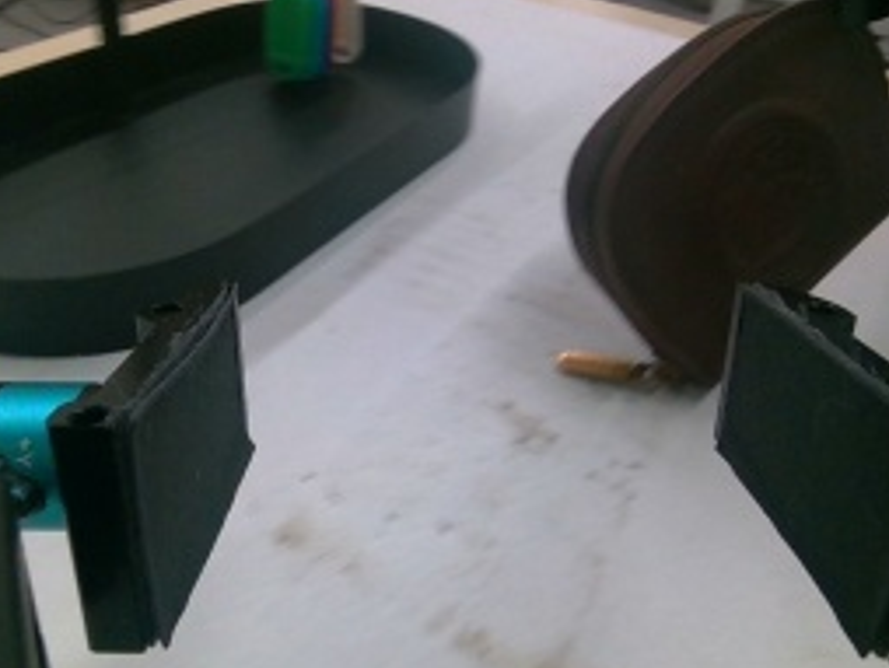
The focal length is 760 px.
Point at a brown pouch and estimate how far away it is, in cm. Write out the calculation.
Location: (743, 162)
Edge pixels: (611, 296), (872, 42)
Apparent size = sqrt((872 - 611)**2 + (296 - 42)**2) = 364 px
Actual size ~ 10.9 cm
Depth = focal length * actual size / apparent size = 760 * 10.9 / 364 = 22.8 cm
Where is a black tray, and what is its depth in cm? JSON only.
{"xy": [134, 176], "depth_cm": 32.0}
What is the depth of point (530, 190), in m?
0.34
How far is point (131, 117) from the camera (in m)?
0.36
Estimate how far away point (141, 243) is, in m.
0.28
